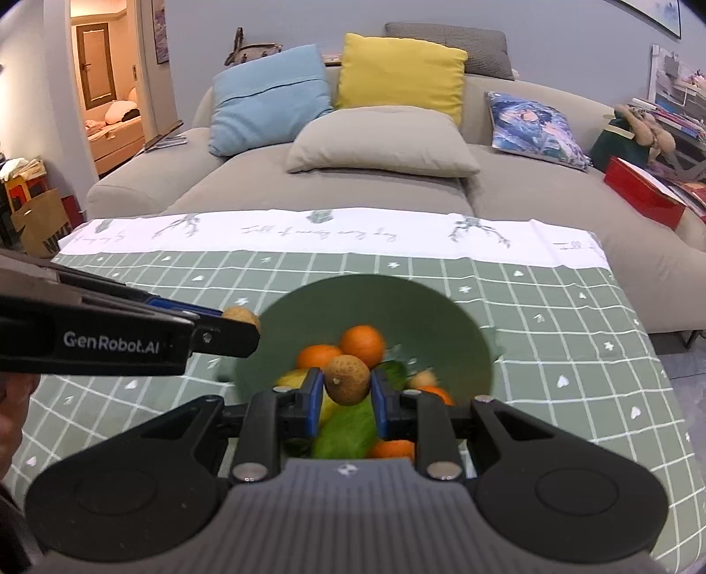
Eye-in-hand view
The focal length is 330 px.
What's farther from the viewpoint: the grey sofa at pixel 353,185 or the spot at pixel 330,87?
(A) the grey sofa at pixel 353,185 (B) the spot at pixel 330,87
B
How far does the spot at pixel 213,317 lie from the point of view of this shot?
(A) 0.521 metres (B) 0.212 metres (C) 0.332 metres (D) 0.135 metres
D
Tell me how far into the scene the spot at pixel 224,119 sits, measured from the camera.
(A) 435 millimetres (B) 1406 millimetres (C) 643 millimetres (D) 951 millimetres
D
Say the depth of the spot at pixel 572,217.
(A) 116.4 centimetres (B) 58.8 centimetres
B
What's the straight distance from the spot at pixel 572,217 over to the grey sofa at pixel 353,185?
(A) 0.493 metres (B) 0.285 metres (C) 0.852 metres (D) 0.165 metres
A
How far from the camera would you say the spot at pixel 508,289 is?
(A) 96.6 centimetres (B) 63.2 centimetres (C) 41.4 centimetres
C
